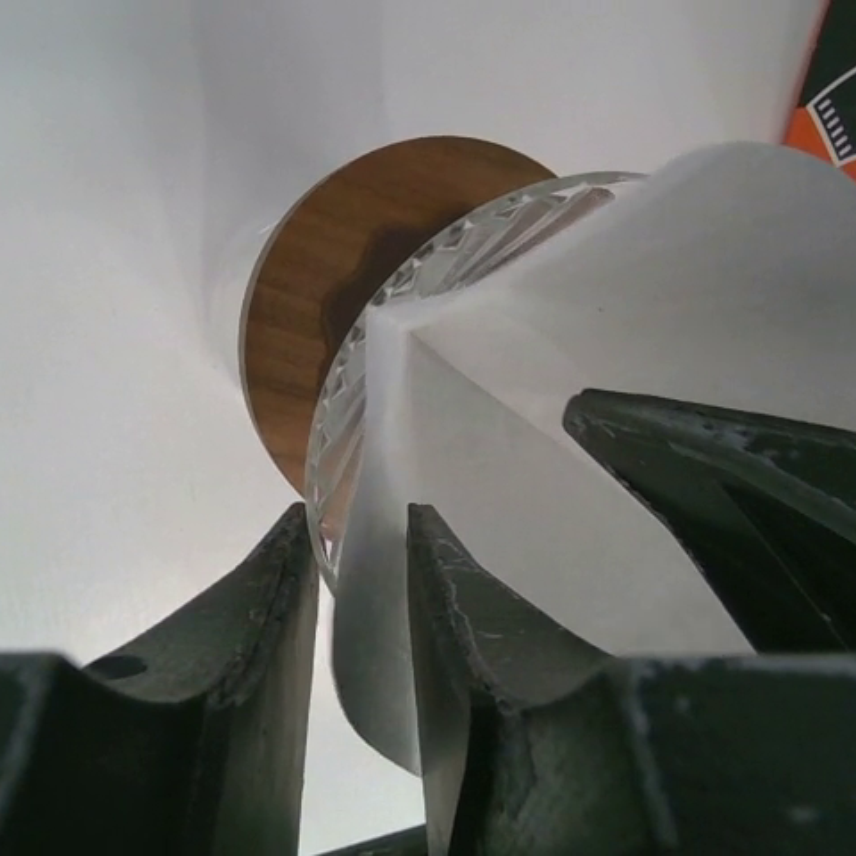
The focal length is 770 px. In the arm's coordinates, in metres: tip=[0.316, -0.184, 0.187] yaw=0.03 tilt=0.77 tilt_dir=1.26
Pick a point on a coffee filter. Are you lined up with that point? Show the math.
Coffee filter: pixel (680, 304)
Where the gripper would land, going straight down: (235, 405)
Error right in the image ≈ 0.046 m
Error up in the image ≈ 0.042 m
Image right, in the arm's axes = (cos(yaw), sin(yaw)) = (cos(0.03), sin(0.03)) = (1.000, 0.030)
Image up, in the arm's axes = (-sin(yaw), cos(yaw)) = (-0.030, 1.000)
Move = error right × image right + error up × image up = 0.046 × (1.000, 0.030) + 0.042 × (-0.030, 1.000) = (0.045, 0.043) m
Goal = tip + move = (0.316, -0.184) + (0.045, 0.043) = (0.361, -0.141) m
Distance to move = √(0.045² + 0.043²) = 0.062 m
Lined up (within 0.02 m)? 0.062 ≥ 0.02, so no
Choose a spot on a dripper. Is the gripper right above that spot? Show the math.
Dripper: pixel (350, 268)
Where the gripper would land, going straight down: (235, 405)
Error right in the image ≈ 0.008 m
Error up in the image ≈ 0.050 m
Image right, in the arm's axes = (cos(yaw), sin(yaw)) = (cos(0.03), sin(0.03)) = (1.000, 0.030)
Image up, in the arm's axes = (-sin(yaw), cos(yaw)) = (-0.030, 1.000)
Move = error right × image right + error up × image up = 0.008 × (1.000, 0.030) + 0.050 × (-0.030, 1.000) = (0.007, 0.050) m
Goal = tip + move = (0.316, -0.184) + (0.007, 0.050) = (0.323, -0.134) m
Distance to move = √(0.007² + 0.050²) = 0.050 m
Lined up (within 0.02 m)? 0.050 ≥ 0.02, so no
